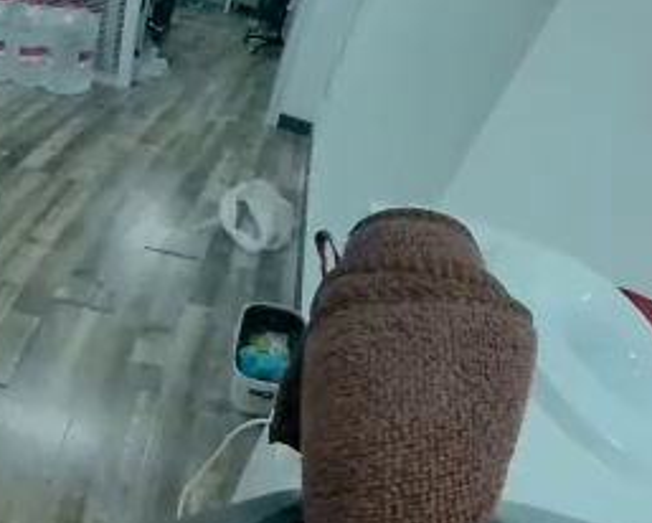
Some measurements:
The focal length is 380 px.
In the real scene, the cloth at 407,387 and pixel 323,420 are separated by 2.0 centimeters, point to point.
The z-distance from the camera to pixel 249,234 is 149.5 centimeters.
Pixel 442,450 has a depth from the camera of 6.6 centimeters.
In camera coordinates, the cloth at 407,387 has a depth of 7.2 centimeters.
